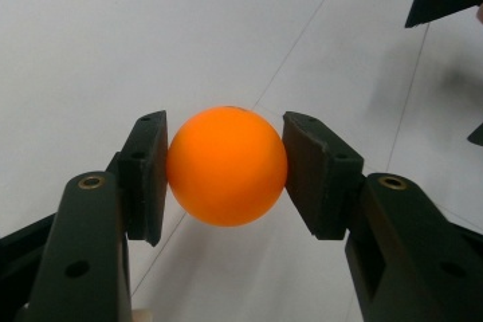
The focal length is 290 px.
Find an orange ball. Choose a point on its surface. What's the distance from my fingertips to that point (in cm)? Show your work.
Where the fingertips would meet: pixel (219, 148), depth ≈ 10.8 cm
Orange ball: pixel (227, 160), depth ≈ 8.0 cm
Ahead = object depth - fingertip depth = 8.0 - 10.8 = -2.8 cm
Right of the fingertips ≈ 0.1 cm
Down from the fingertips ≈ 0.4 cm
Total distance = √(ahead² + right² + down²) = √((-2.8)² + 0.1² + 0.4²) = 2.8 cm
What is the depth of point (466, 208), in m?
0.178
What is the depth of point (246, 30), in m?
0.227
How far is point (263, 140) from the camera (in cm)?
8.4
